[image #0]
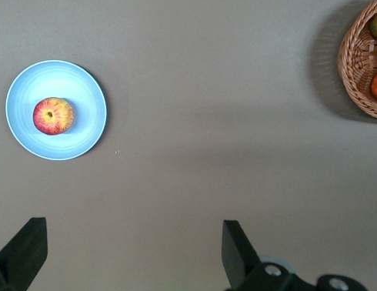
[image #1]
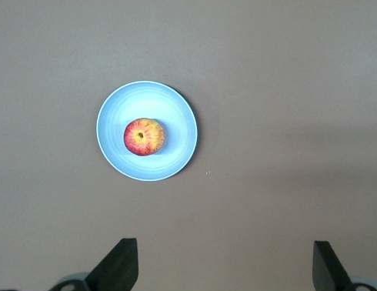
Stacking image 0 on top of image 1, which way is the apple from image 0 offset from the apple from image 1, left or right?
Left
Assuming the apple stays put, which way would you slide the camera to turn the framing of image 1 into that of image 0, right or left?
Right
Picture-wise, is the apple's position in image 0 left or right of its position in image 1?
Left
